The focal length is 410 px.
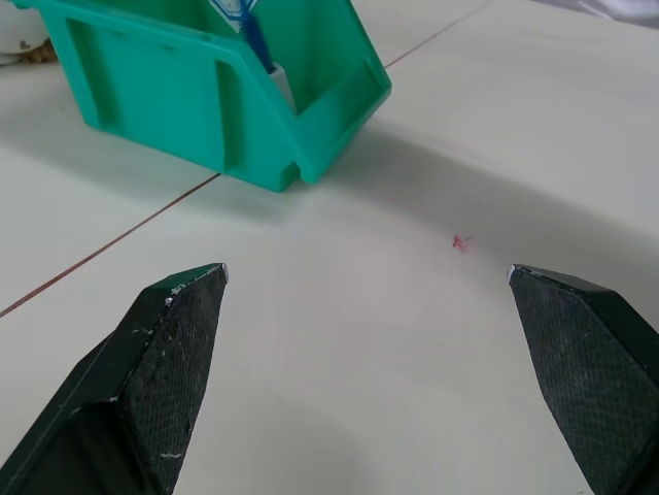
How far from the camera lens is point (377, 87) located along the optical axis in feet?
0.836

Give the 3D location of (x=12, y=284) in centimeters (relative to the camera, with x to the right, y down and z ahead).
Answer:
(-14.2, 1.6, 17.9)

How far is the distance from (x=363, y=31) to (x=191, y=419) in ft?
0.803

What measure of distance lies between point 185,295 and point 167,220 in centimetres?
15.1

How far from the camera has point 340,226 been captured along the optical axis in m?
0.227

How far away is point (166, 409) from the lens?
0.067 meters

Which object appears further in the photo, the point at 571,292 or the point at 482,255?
the point at 482,255

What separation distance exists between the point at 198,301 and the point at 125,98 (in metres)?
0.194

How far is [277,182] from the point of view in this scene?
224mm

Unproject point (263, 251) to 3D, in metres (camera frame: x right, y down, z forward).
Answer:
(-0.034, 0.001, 0.208)

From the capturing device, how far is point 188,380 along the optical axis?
0.076 metres

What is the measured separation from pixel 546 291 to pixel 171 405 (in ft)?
0.252

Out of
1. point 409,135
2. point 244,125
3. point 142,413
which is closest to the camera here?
point 142,413

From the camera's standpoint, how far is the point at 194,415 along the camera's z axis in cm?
7.8

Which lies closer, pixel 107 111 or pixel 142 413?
pixel 142 413

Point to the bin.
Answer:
(185, 93)

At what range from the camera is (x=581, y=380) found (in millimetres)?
73

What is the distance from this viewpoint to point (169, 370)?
0.223ft
